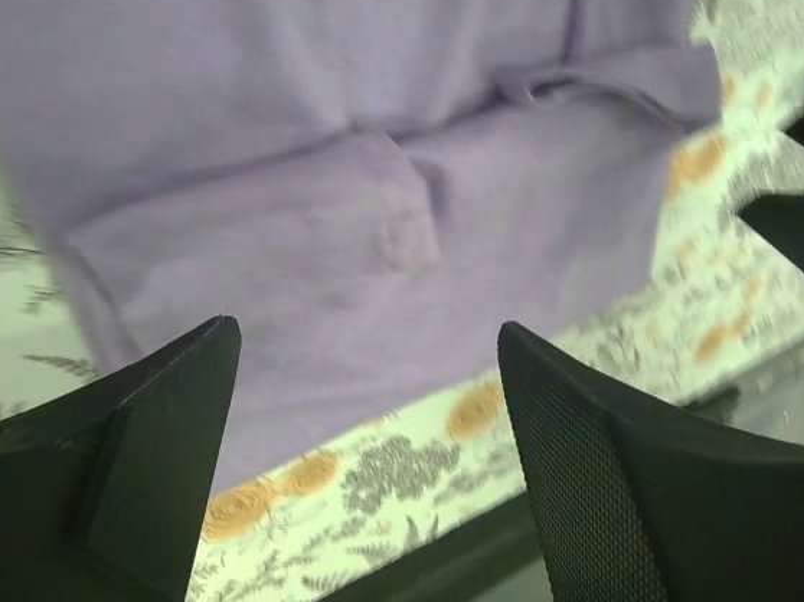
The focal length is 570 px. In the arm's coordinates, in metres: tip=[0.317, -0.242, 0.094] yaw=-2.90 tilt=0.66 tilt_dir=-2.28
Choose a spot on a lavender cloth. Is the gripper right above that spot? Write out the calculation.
Lavender cloth: at (375, 134)
Spot straight below the gripper: (272, 240)
Gap right in the picture ≈ 0.045 m
Gap up in the picture ≈ 0.029 m
Picture right, in the arm's axes = (cos(yaw), sin(yaw)) = (cos(-2.90), sin(-2.90)) = (-0.971, -0.239)
Picture up, in the arm's axes = (-sin(yaw), cos(yaw)) = (0.239, -0.971)
Move = gap right × picture right + gap up × picture up = 0.045 × (-0.971, -0.239) + 0.029 × (0.239, -0.971) = (-0.037, -0.039) m
New position = tip + move = (0.317, -0.242) + (-0.037, -0.039) = (0.280, -0.281) m
Length of the move = √((-0.037)² + (-0.039)²) = 0.054 m
Lined up (within 0.02 m)? 0.054 ≥ 0.02, so no
